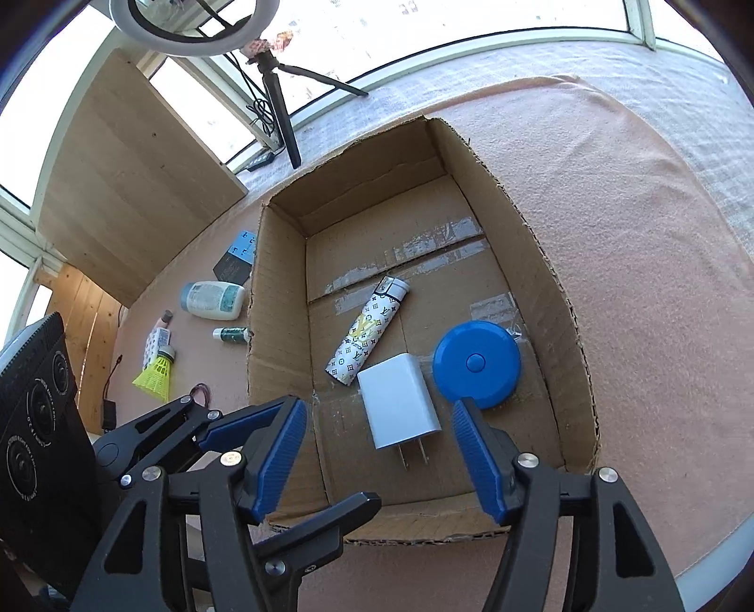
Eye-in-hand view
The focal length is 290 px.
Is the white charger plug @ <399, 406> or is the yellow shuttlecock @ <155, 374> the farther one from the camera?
yellow shuttlecock

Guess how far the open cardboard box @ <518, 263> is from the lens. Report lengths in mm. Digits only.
144

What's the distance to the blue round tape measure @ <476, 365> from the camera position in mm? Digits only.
149

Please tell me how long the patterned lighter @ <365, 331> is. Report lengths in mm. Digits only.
81

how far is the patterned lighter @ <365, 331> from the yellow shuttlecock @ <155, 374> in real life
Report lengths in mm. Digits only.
319

